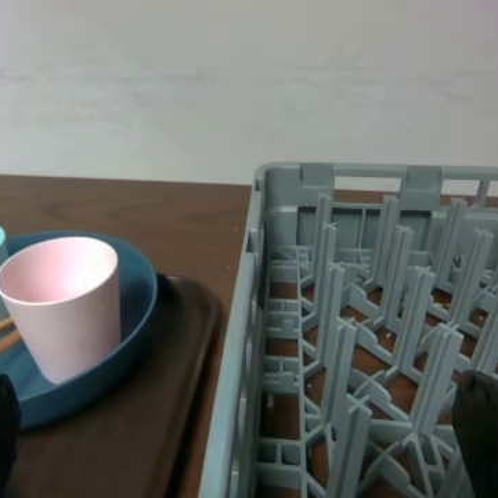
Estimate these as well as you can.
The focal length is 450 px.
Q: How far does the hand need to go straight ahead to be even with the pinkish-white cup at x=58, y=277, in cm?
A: approx. 20.3 cm
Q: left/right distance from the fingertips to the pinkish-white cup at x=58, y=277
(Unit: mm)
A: left: 118 mm
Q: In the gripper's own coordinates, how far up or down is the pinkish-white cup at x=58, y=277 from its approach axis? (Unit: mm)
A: down: 78 mm
